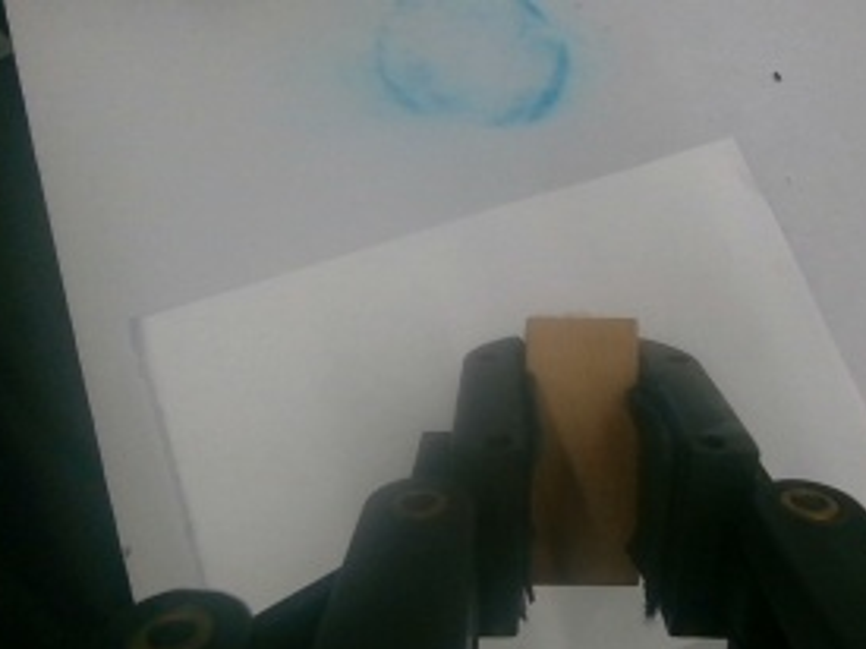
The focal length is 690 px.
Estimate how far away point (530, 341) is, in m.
0.094
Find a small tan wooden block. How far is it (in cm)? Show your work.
Pixel: (581, 351)
Endpoints: (582, 319), (582, 584)
Size in pixels = 584 - 319 = 265 px
Physical size ≈ 3.6 cm
Distance from the camera = focal length · physical size / size in pixels = 690 · 3.6 / 265 = 9.4 cm
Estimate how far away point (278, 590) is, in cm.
13.7
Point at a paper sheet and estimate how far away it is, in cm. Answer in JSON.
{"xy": [303, 367], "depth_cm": 14.9}
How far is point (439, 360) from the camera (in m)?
0.152
